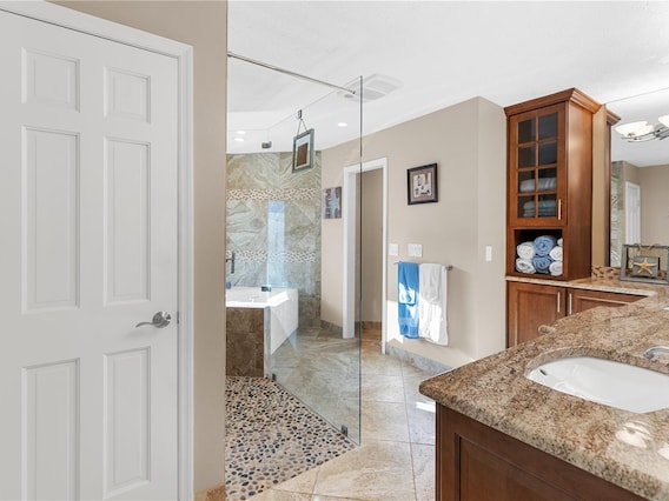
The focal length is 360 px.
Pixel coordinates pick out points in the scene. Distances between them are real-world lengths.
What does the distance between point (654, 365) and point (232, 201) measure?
240cm

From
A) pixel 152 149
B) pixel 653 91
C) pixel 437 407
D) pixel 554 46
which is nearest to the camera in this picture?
pixel 437 407

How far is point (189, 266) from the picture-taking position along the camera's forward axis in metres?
1.54

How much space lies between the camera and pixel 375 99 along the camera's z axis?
2881mm

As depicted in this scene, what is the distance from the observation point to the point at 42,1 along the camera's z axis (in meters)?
1.25

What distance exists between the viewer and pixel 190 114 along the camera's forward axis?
1.52m

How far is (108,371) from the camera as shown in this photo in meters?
1.39

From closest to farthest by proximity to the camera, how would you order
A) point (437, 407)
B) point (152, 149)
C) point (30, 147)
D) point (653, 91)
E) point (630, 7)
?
point (437, 407), point (30, 147), point (152, 149), point (630, 7), point (653, 91)

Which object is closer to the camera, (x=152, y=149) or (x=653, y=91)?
(x=152, y=149)

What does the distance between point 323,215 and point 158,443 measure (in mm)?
2077

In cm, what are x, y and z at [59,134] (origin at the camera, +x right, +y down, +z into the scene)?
(-100, -42, 129)

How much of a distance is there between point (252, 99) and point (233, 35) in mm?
837

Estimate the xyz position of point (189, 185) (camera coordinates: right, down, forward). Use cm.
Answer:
(-63, -28, 154)

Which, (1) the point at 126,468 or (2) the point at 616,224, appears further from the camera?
(2) the point at 616,224

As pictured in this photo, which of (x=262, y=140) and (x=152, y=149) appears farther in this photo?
(x=262, y=140)

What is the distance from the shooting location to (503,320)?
10.3ft

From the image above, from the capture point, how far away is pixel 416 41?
2031 millimetres

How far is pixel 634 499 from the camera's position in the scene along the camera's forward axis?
547mm

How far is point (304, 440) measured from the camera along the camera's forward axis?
213cm

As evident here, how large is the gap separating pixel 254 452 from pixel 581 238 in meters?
2.86

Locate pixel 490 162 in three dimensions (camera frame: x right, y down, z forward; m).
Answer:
(1.28, -0.72, 2.97)

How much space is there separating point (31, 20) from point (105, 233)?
0.77m

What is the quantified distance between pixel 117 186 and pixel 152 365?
74 cm
